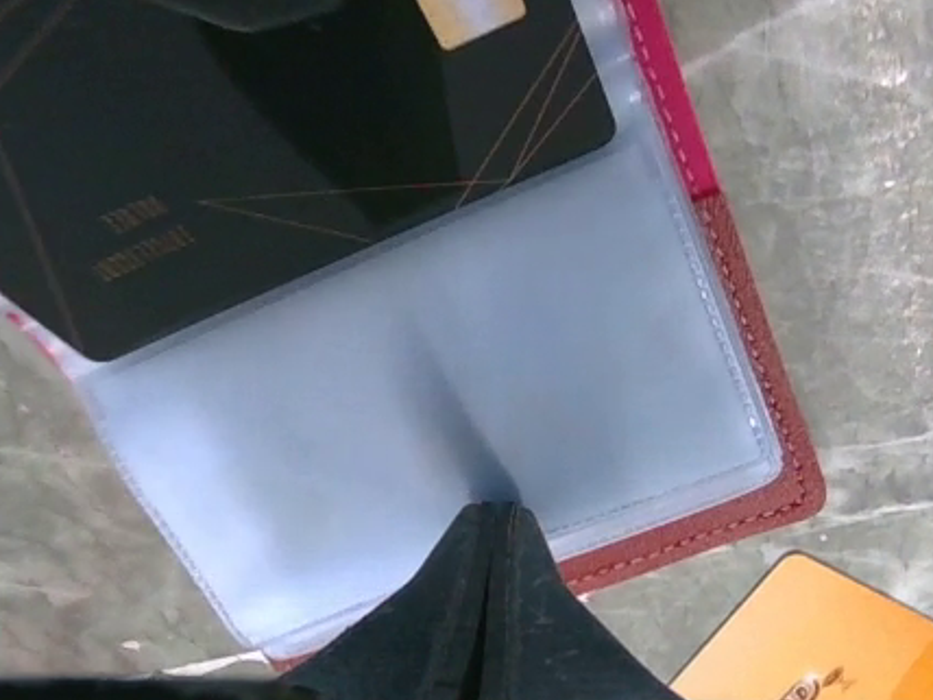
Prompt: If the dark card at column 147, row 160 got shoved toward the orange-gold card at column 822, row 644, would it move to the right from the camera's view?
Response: yes

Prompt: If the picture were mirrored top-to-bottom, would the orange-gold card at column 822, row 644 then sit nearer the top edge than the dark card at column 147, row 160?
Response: yes

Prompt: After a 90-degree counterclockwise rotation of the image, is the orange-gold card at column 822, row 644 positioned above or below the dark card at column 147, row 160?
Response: above

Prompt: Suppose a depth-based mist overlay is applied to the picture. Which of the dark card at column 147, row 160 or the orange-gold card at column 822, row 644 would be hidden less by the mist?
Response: the dark card

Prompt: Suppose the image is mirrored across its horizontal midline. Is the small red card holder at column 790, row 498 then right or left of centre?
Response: right

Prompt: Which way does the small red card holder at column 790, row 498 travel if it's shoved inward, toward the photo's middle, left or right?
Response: left

